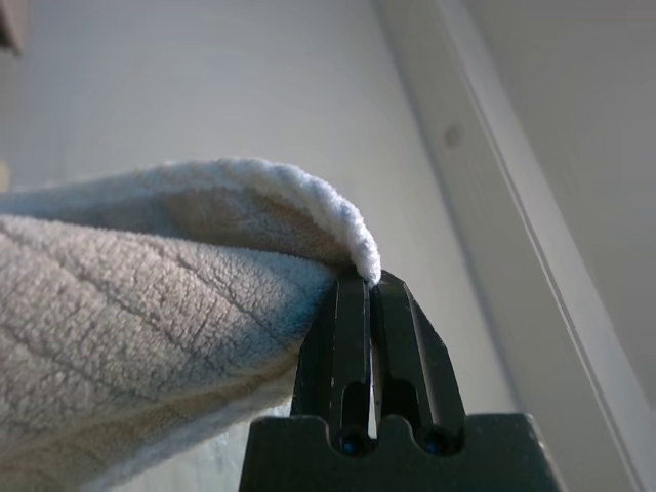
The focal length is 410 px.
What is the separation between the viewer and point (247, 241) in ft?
0.370

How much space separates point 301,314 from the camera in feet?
0.351

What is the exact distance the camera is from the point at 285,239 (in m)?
0.113

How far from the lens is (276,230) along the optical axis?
0.112 meters

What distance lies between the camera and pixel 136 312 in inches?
3.71

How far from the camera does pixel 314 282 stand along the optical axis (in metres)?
0.109

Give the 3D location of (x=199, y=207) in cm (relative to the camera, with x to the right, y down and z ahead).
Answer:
(-3.4, -1.0, 11.2)

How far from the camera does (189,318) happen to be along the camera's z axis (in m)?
0.098

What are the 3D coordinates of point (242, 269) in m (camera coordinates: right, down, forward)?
(-0.021, 0.007, 0.105)

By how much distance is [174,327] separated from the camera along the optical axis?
9.7cm

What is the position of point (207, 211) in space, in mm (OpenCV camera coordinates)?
(-32, -8, 112)

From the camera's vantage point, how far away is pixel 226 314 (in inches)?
3.97
